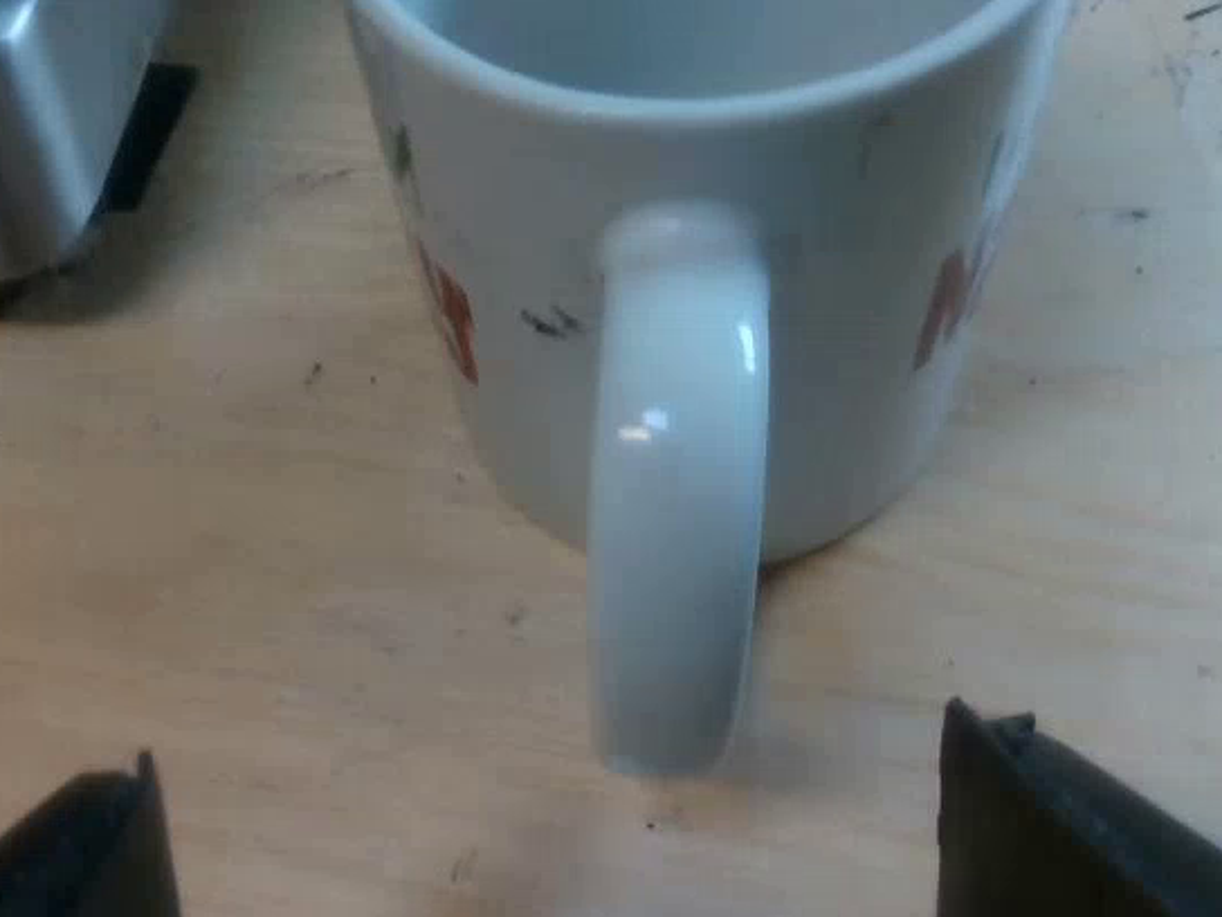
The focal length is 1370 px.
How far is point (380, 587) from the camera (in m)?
0.214
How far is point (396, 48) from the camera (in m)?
0.137
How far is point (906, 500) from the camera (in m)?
0.213
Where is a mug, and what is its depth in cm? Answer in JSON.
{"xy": [695, 248], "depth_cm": 13.4}
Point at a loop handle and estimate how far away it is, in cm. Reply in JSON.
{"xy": [677, 495], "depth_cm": 12.8}
